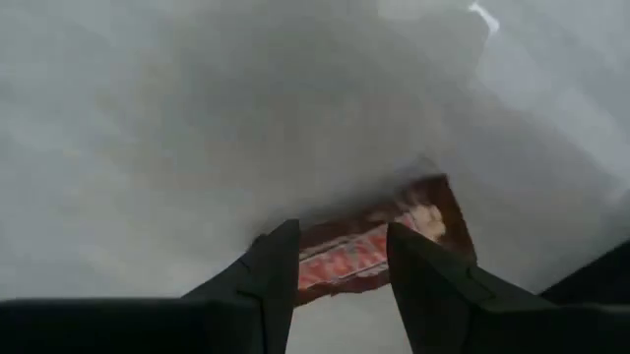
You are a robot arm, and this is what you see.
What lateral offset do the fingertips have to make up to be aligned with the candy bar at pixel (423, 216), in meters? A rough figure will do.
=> Close to 0.04 m right.
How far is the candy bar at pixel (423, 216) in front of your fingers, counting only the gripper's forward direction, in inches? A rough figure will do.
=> About 1 in along the axis.
